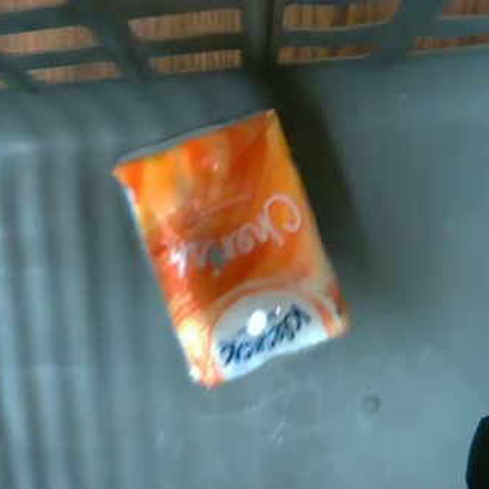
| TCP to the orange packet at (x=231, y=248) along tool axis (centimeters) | 6.2 |
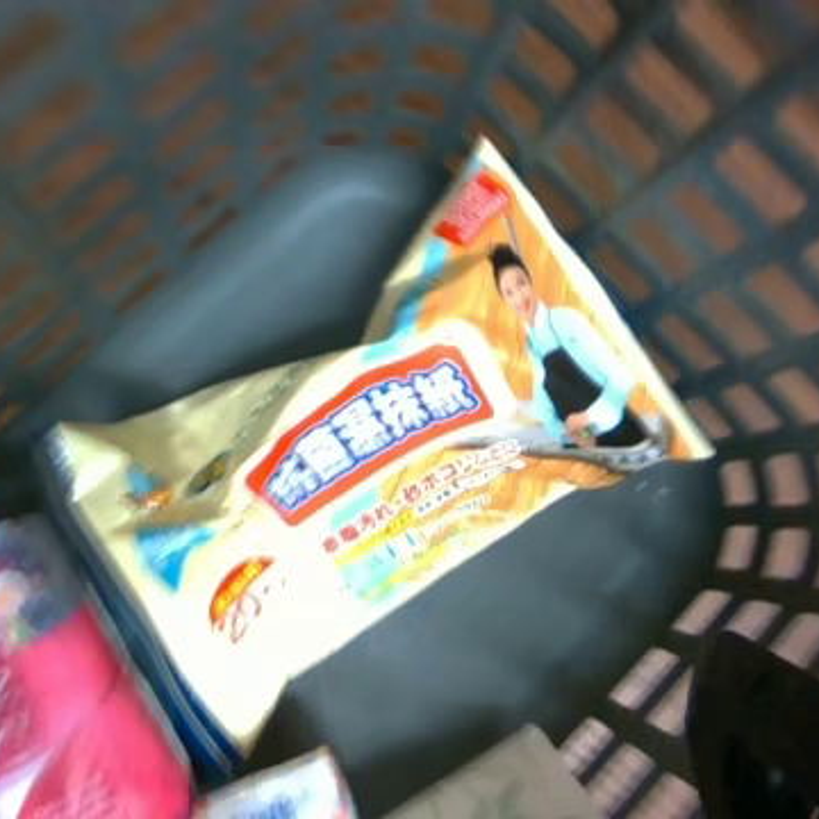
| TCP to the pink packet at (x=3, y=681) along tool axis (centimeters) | 9.6 |
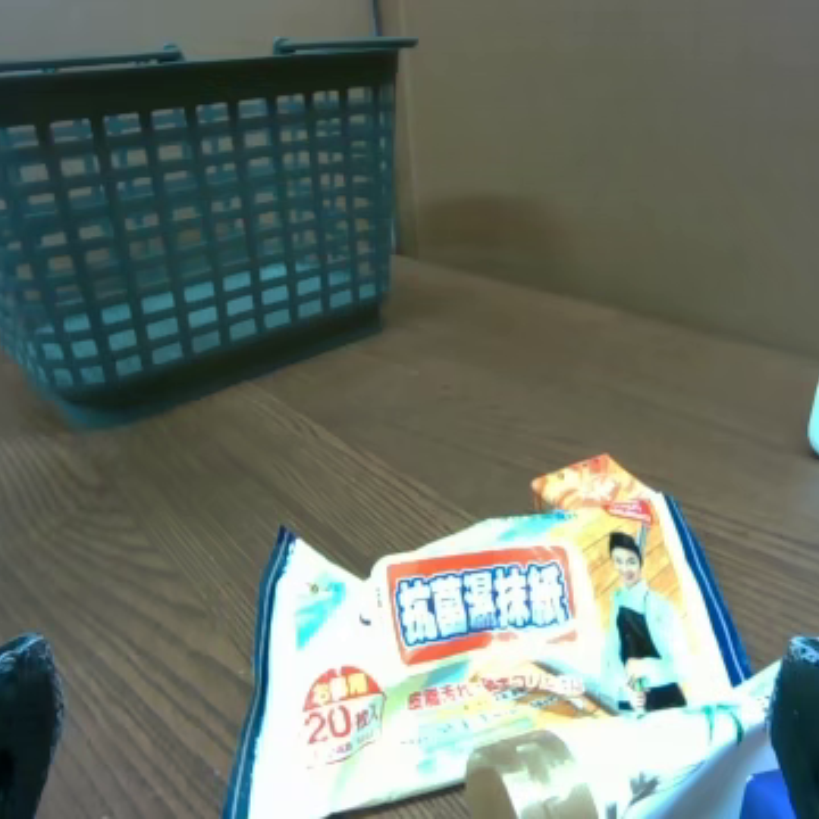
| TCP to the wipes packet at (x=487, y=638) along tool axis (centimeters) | 16.8 |
